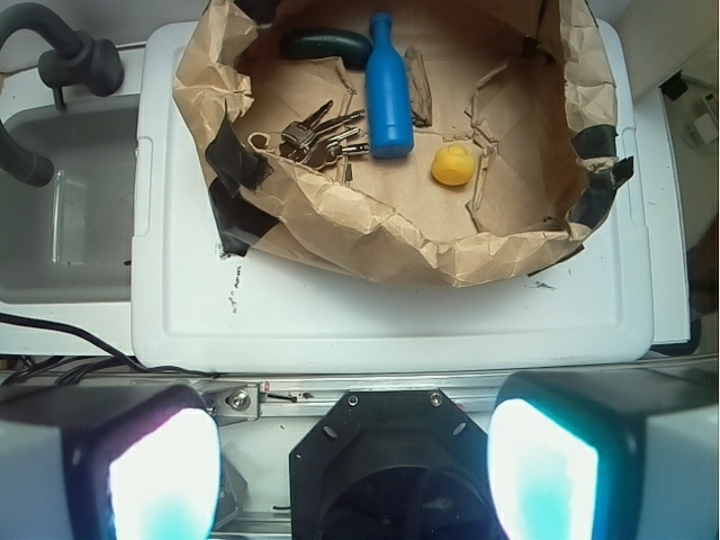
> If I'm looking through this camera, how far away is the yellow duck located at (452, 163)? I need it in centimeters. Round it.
28 centimeters
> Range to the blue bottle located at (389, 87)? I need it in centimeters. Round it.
27 centimeters
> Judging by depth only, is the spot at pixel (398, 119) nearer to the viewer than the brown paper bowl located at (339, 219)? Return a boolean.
false
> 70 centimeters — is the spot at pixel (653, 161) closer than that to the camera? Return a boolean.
true
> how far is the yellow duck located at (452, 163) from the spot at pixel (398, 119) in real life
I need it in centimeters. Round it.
5 centimeters
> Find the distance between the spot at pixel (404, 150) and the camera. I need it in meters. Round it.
0.28 meters
